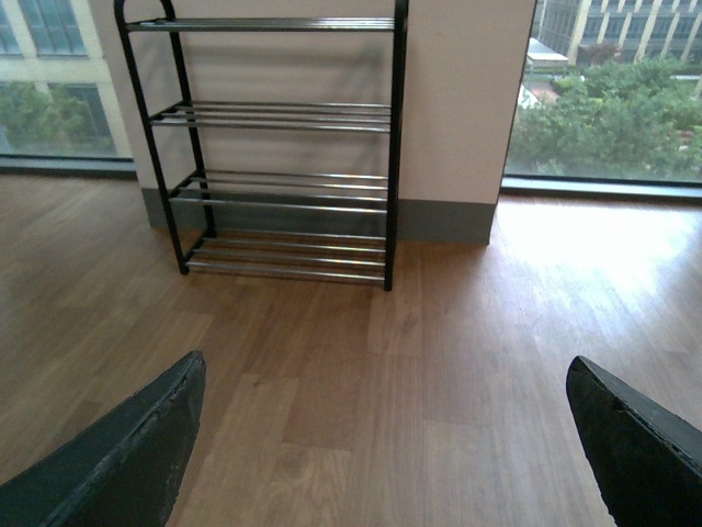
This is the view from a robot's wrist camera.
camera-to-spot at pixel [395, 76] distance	29.3 inches.
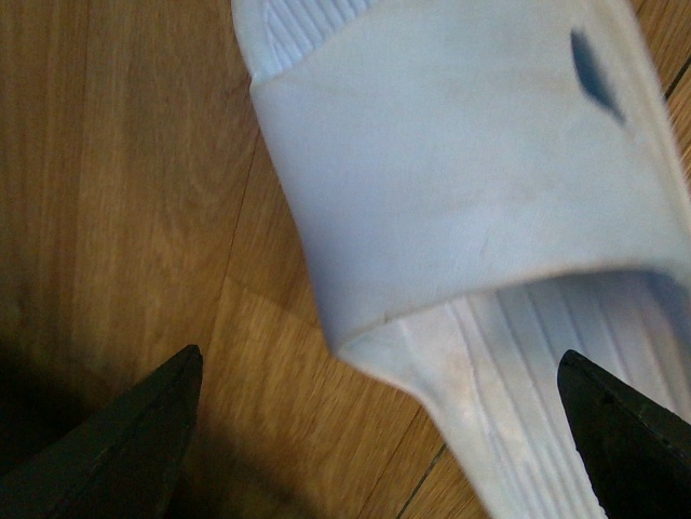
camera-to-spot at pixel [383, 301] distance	3.6 inches.
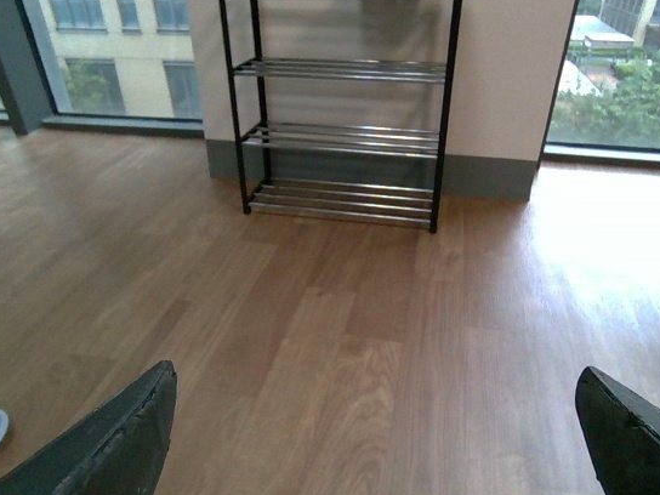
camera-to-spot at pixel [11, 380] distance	31.5 inches.
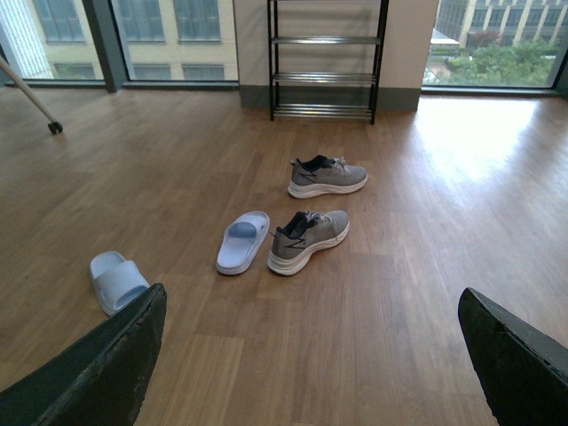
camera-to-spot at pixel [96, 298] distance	30.5 inches.
